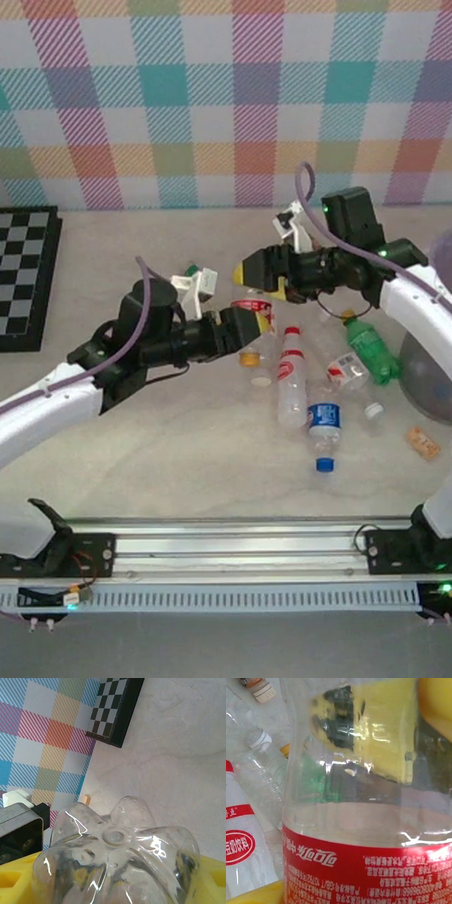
side-to-side offset of the red-labelled bottle at pixel x=377, y=842 from fingertips
Reply in plain English.
Best guess: 0.1 cm to the right.

